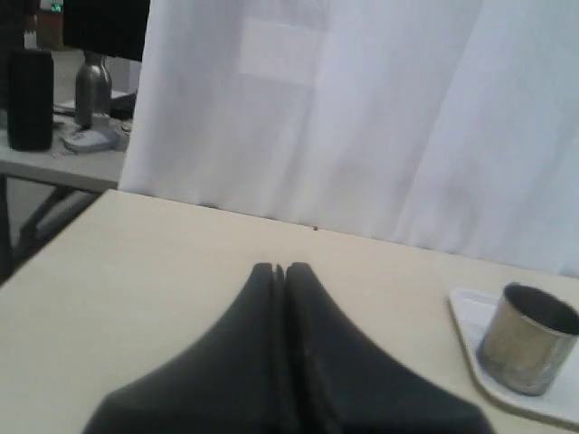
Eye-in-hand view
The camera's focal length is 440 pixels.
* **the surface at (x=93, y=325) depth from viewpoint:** 16 inches.
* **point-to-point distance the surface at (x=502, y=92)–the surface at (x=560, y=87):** 3 inches.
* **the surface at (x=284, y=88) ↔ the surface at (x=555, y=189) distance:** 17 inches.
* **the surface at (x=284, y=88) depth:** 24 inches.
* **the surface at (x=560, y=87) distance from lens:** 24 inches.
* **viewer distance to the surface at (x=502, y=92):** 24 inches.
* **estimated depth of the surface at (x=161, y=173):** 26 inches.
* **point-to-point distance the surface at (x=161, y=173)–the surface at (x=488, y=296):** 19 inches.
